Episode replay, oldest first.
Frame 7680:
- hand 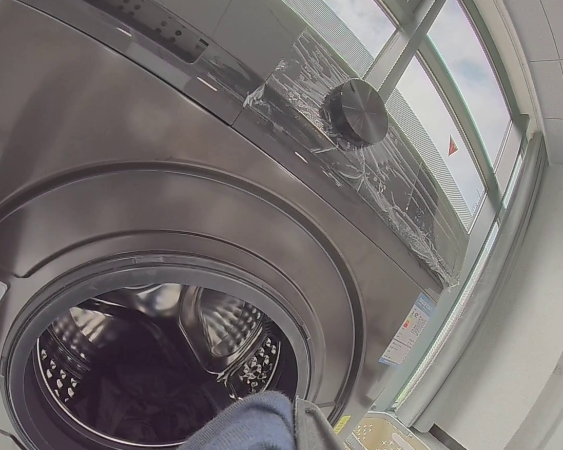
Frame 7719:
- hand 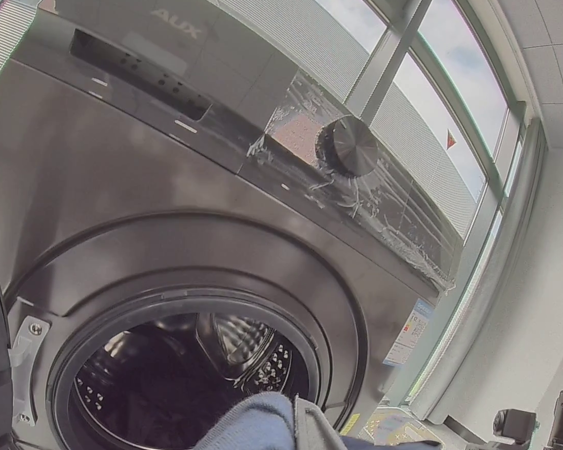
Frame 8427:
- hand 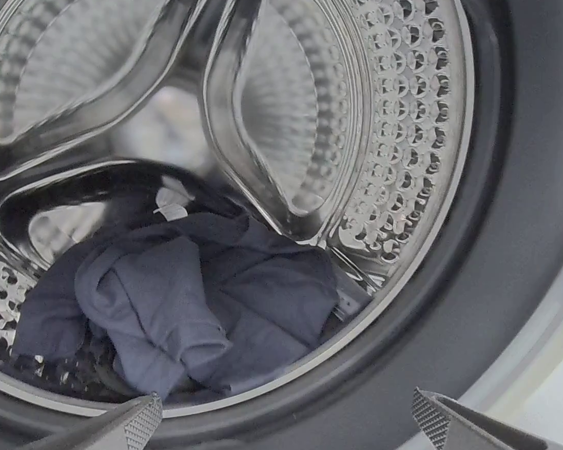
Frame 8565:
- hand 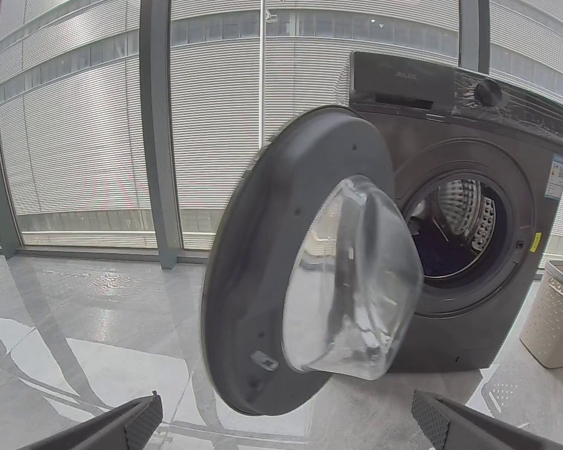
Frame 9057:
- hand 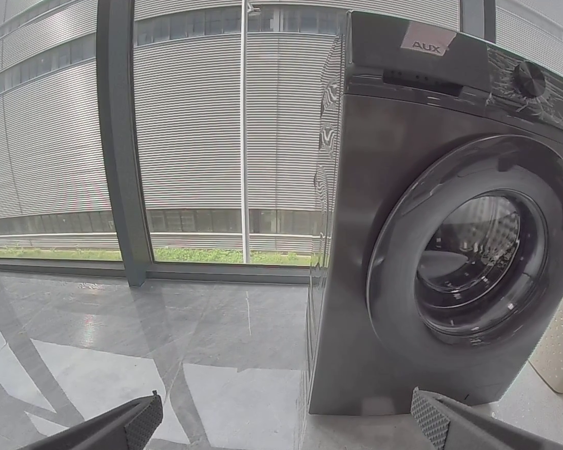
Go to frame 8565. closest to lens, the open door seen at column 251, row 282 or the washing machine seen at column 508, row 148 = The open door
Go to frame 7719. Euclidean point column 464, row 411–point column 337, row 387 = 230.2 cm
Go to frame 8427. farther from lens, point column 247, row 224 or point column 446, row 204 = Point column 247, row 224
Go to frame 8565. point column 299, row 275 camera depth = 26.4 cm
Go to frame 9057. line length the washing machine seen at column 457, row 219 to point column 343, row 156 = 22.4 cm
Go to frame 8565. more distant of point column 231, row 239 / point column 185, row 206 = Point column 185, row 206
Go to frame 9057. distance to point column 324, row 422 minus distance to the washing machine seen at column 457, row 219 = 16.4 cm
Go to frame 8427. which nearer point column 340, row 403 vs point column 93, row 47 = Point column 340, row 403
